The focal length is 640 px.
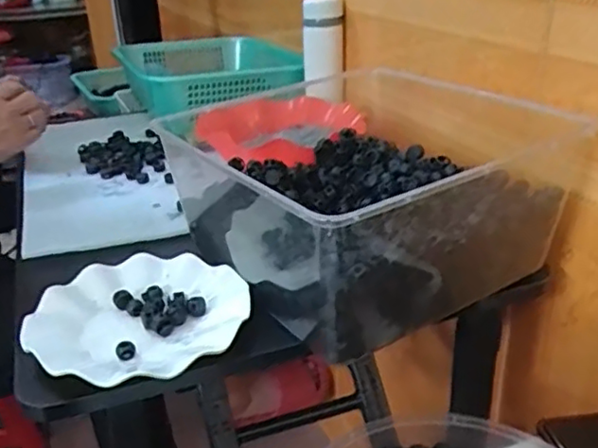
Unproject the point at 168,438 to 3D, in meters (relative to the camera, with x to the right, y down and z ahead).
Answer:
(-0.234, 0.385, 1.146)

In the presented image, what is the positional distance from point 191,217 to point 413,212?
0.775ft

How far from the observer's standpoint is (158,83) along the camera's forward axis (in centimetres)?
97.9

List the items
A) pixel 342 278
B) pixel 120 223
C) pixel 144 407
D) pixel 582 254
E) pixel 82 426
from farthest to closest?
pixel 82 426 > pixel 144 407 > pixel 120 223 > pixel 582 254 > pixel 342 278

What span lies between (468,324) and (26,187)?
58.2 cm

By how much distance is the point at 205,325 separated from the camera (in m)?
0.55

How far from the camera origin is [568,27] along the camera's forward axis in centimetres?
59.3

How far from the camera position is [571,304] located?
65.4 centimetres

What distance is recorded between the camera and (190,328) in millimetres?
552

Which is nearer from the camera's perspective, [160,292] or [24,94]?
[160,292]

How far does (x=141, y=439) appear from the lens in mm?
1127

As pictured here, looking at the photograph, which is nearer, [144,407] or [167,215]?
[167,215]

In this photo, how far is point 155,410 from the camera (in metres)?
1.11

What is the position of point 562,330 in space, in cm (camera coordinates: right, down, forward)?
(27.1, 11.0, 68.2)

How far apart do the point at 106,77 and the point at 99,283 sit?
4.846ft

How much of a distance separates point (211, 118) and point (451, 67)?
0.33 metres

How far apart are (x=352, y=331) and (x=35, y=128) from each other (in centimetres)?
55.2

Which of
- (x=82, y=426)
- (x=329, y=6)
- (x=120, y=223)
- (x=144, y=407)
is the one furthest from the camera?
(x=82, y=426)

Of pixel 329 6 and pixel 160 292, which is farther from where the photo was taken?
pixel 329 6

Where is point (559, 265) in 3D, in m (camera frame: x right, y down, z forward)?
(0.257, 0.041, 0.653)

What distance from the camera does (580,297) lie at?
63.9 centimetres

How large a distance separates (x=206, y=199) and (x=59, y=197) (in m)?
0.24

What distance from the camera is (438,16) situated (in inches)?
31.21
